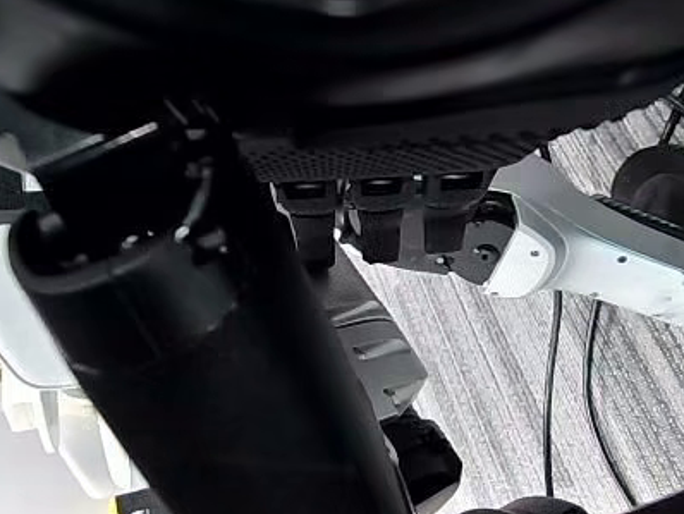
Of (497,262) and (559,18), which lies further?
(497,262)

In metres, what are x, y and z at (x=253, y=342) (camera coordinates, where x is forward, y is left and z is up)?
(0.068, 0.012, -0.011)

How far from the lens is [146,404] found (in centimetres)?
6.7

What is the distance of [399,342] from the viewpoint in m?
0.217

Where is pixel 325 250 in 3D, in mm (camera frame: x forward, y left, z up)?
(170, 6, 2)

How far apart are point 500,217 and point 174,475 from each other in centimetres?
28.8

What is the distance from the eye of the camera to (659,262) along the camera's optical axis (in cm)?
35.5

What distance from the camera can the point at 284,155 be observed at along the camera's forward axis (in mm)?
72

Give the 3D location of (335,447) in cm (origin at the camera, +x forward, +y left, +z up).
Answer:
(7.8, 0.1, -2.9)

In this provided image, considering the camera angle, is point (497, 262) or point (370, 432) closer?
point (370, 432)

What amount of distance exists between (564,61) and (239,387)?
5.4 centimetres

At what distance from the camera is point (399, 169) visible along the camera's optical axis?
8.0cm

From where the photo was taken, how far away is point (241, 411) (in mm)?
69

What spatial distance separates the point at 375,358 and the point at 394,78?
6.25 inches

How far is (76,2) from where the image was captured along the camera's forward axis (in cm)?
5.1

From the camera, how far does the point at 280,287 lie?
71 mm

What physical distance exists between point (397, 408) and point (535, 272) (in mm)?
186

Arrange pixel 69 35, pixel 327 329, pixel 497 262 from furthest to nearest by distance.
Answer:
pixel 497 262
pixel 327 329
pixel 69 35

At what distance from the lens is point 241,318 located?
0.066 meters

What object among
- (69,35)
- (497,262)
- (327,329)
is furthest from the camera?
(497,262)

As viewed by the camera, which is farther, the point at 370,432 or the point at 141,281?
the point at 370,432
